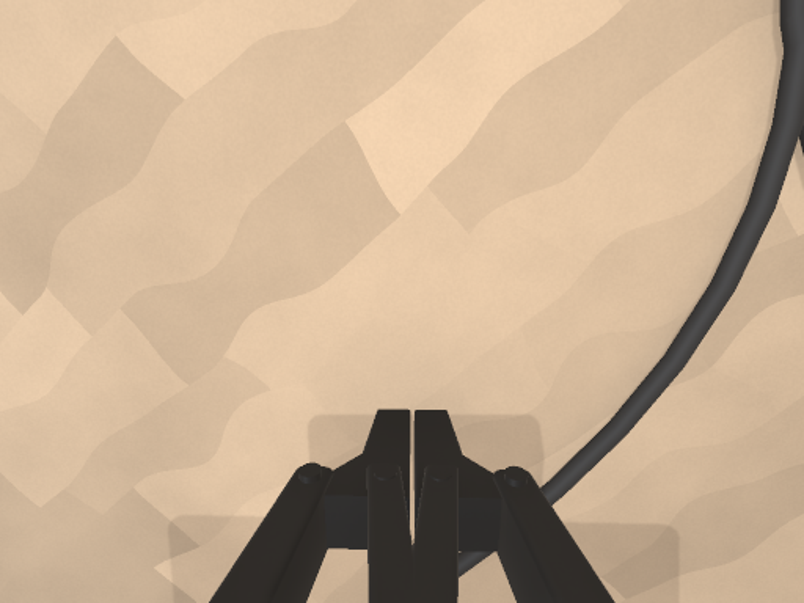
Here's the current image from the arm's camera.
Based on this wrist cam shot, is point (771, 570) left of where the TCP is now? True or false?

False

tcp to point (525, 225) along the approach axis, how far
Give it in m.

0.010 metres

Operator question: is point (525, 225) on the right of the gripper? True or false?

True

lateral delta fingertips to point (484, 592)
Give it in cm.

Right: 2.5 centimetres

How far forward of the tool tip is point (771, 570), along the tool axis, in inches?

0.4 inches

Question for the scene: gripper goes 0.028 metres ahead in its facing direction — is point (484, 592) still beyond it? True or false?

False

